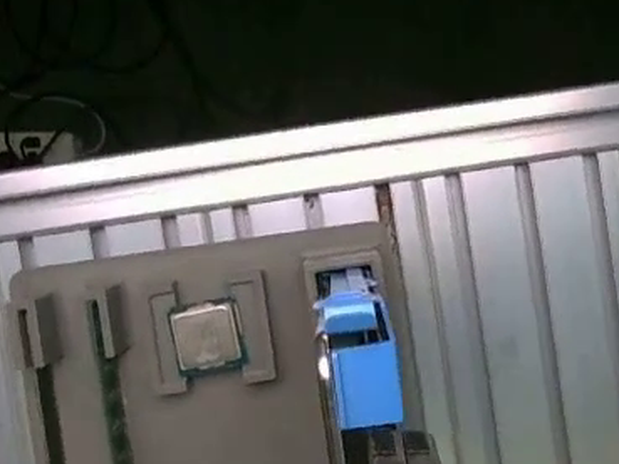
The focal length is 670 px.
Prompt: What's the range from the camera to the disk located at (363, 369), in cm? Round it. Tell me briefly.
Response: Estimated at 21 cm.

Prompt: Check if the square chip located at (207, 334) is closer to camera than point (244, 66). (Y/N)
Response: Y

Prompt: i need the depth for point (234, 352)
Measure in cm. Round it. Tell me briefly.
Response: Estimated at 36 cm.

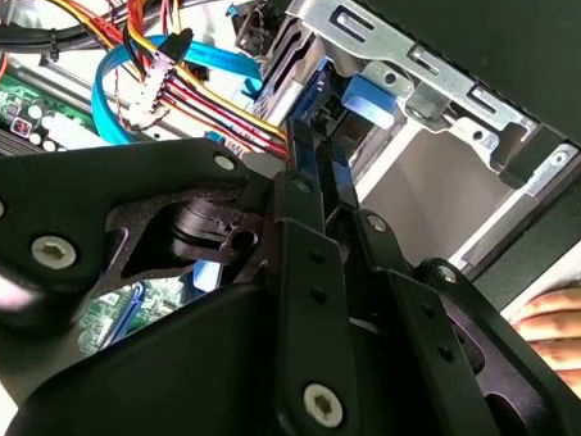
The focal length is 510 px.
Prompt: What's the range from the camera to the blue rail located at (368, 98), in cm? Round it. Tell me briefly.
Response: Estimated at 15 cm.

Prompt: Check if point (512, 355) is closer to camera than point (532, 266). (Y/N)
Response: Y

Prompt: i need the depth for point (461, 103)
Measure in cm. Round it. Tell me briefly.
Response: Estimated at 15 cm.

